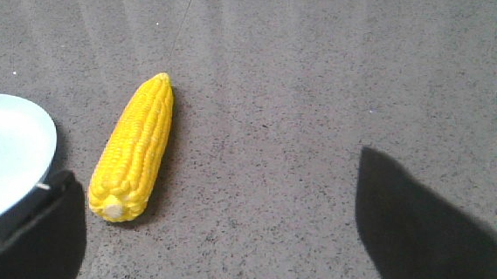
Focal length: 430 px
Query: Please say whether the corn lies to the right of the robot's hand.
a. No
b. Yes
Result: a.
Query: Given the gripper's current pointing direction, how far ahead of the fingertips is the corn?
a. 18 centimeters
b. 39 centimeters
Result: a.
